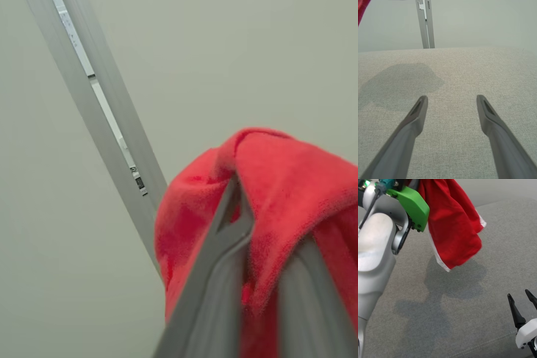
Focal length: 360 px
Q: Is the spot at pixel (225, 32) further away from the camera than the spot at pixel (346, 128)?
1. No
2. Yes
A: 1.
Q: In this picture, how far from the camera is the spot at pixel (94, 236)?
1. 0.631 m
2. 1.196 m
A: 1.
Q: how far is it the spot at pixel (127, 59) to the spot at pixel (225, 32)
1. 0.286 m
2. 0.707 m
3. 0.182 m
4. 0.449 m
A: 3.
Q: How far is the spot at pixel (121, 138) from where the picture was taken?
1. 0.621 m
2. 0.361 m
3. 0.210 m
A: 1.
Q: Find the depth of the spot at pixel (117, 54).
1. 0.062 m
2. 0.130 m
3. 0.578 m
4. 0.274 m
A: 3.
Q: What's the as-the-crow-flies distance from the spot at pixel (101, 270) to the spot at pixel (94, 236)?
1. 0.061 m
2. 0.029 m
3. 0.131 m
A: 1.
Q: Distance of the spot at pixel (127, 59) from the lens?
1. 0.322 m
2. 0.585 m
3. 0.178 m
A: 2.
Q: I want to know how far the spot at pixel (101, 270) is from the camera.
1. 0.643 m
2. 0.337 m
3. 0.177 m
4. 0.093 m
A: 1.
